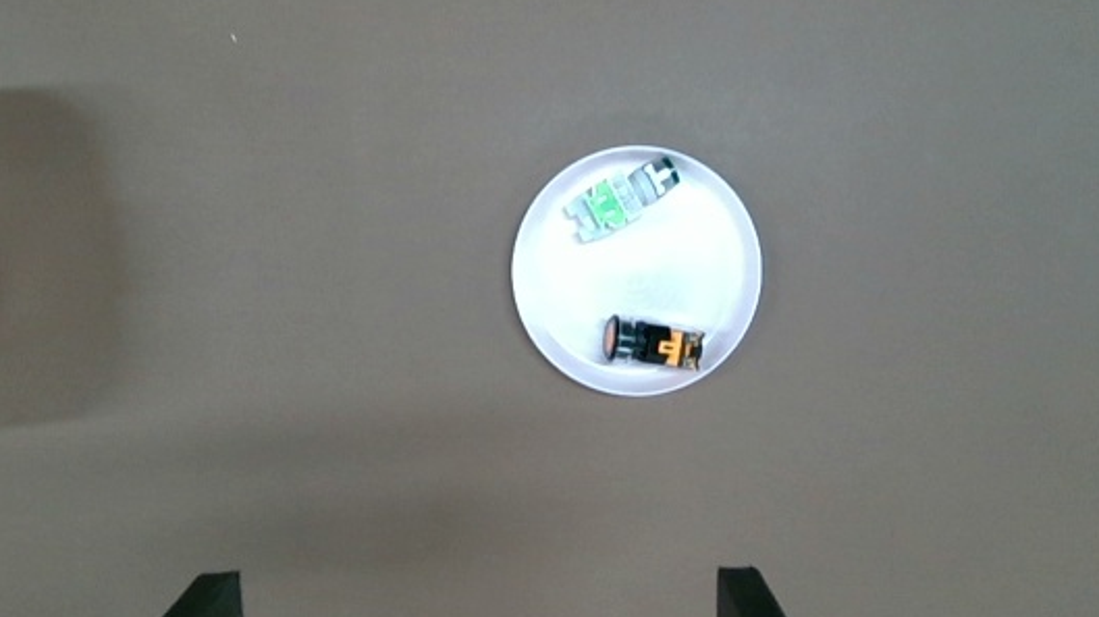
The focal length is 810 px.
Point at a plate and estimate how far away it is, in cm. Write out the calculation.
Pixel: (682, 269)
Edges: (548, 359), (725, 183)
Apparent span = √((725 - 548)² + (359 - 183)²) = 250 px
Real span ≈ 18.6 cm
Distance = focal length · real span / apparent span = 810 · 18.6 / 250 = 60.3 cm
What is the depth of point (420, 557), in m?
0.623
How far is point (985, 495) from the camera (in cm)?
61.6
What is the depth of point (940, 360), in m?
0.613
